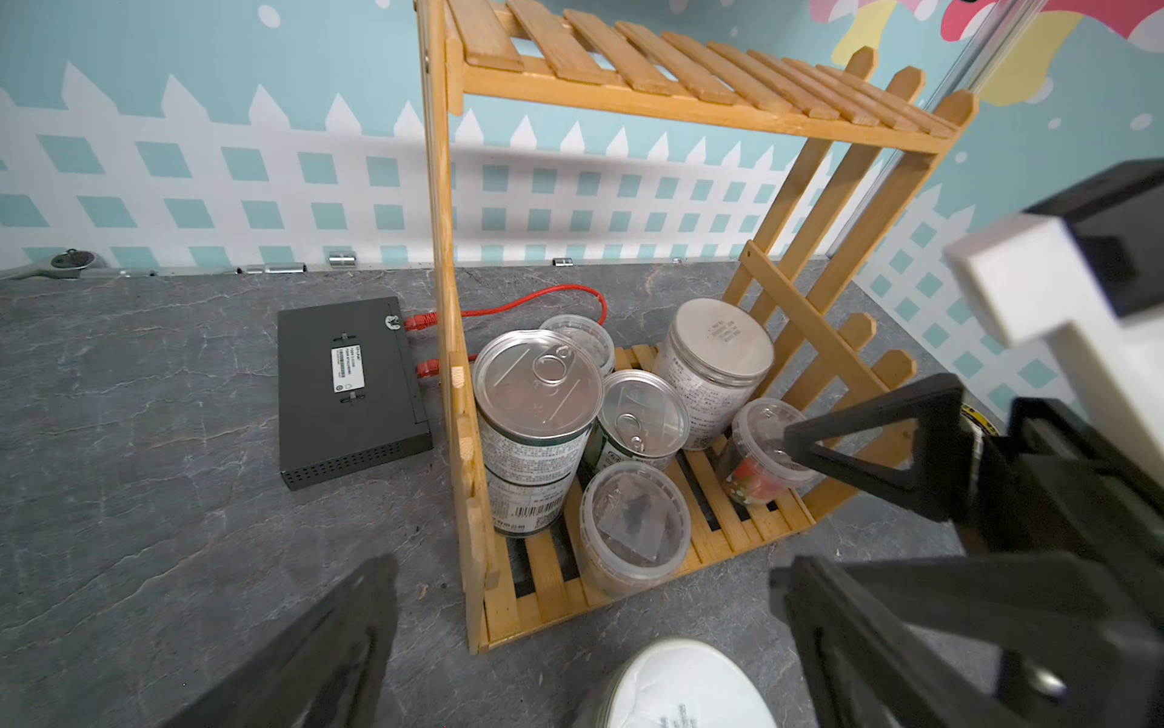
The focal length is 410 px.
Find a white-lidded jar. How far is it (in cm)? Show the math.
Position in the image: (717, 355)
Edge pixels: (663, 343), (745, 402)
Apparent size = √((745 - 663)² + (402 - 343)²) = 101 px
Actual size ≈ 7.6 cm
Depth = focal length × actual size / apparent size = 410 × 7.6 / 101 = 30.9 cm
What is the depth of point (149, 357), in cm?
33.6
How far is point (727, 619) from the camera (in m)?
0.302
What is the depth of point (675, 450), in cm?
29.1
